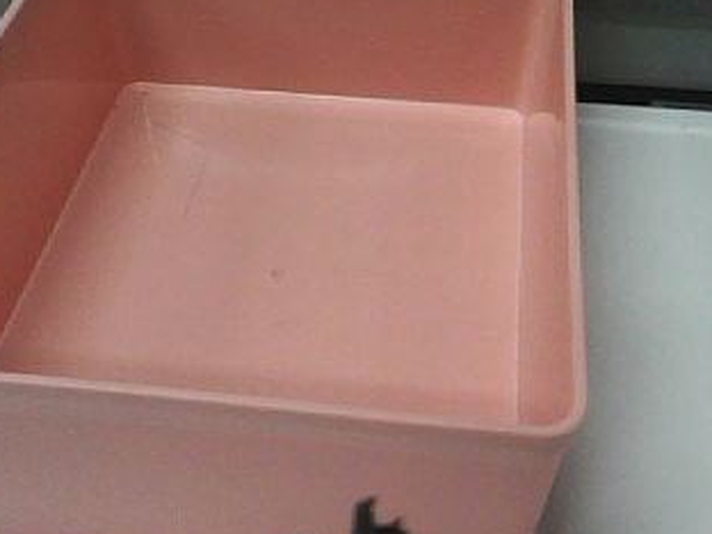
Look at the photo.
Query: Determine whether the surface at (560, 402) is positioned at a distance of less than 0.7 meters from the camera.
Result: yes
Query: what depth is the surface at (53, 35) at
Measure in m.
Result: approximately 0.514 meters
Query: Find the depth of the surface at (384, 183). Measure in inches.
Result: approximately 21.8 inches
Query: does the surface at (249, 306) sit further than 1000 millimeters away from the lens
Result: no
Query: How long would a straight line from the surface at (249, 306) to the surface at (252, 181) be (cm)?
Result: approximately 8.9 centimeters
